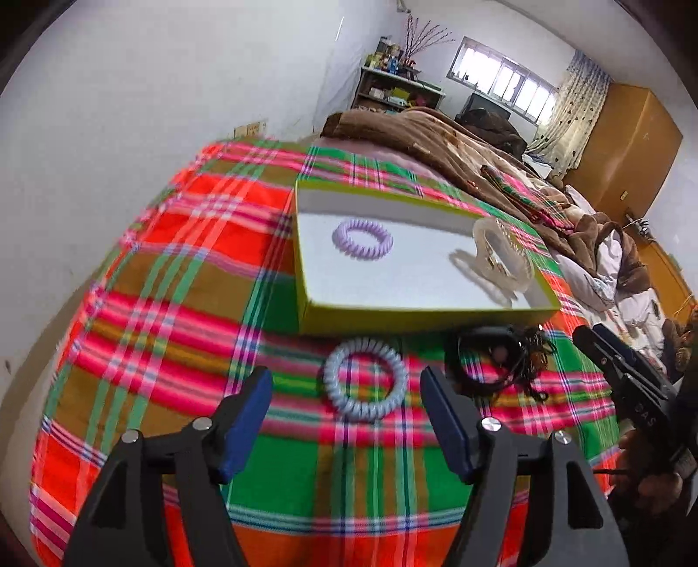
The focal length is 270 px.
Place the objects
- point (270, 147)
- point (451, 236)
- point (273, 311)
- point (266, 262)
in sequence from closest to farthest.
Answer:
point (273, 311)
point (266, 262)
point (451, 236)
point (270, 147)

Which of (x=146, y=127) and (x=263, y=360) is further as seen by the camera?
(x=146, y=127)

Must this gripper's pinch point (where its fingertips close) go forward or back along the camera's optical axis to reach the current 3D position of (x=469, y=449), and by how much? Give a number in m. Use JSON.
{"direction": "back", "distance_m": 0.068}

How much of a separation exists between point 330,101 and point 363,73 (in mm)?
589

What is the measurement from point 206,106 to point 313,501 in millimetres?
1099

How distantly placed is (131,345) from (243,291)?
0.282 ft

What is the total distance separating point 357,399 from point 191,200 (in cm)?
23.2

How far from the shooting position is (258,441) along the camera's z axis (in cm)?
12.1

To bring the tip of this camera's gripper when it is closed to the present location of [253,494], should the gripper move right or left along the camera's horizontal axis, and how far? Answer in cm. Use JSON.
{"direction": "left", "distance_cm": 4.5}

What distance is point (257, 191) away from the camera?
0.253 metres

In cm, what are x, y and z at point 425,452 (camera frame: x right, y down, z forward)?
(4.9, 9.2, 13.8)

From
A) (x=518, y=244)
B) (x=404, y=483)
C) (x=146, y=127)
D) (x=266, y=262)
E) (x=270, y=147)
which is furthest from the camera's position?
(x=146, y=127)

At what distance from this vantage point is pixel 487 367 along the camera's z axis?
0.614ft

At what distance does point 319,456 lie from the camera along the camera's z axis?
12.4 centimetres

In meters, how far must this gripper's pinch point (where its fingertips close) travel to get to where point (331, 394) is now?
0.024

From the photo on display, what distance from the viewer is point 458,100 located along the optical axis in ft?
6.057

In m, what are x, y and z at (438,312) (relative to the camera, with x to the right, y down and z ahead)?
(0.061, 0.008, 0.166)

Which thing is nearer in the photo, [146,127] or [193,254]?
[193,254]

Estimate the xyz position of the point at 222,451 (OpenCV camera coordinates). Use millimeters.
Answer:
(-35, 44, 63)

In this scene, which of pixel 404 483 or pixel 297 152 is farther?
pixel 297 152

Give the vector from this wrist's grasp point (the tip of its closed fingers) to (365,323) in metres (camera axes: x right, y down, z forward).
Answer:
(0.013, -0.020, 0.034)

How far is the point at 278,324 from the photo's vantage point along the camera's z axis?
0.168 metres

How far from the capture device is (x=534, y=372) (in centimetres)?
18.5

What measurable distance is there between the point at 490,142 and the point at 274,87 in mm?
1758

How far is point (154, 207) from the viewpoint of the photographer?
0.675 feet

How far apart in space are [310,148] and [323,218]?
0.648 feet

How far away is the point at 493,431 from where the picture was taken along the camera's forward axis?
0.215 ft
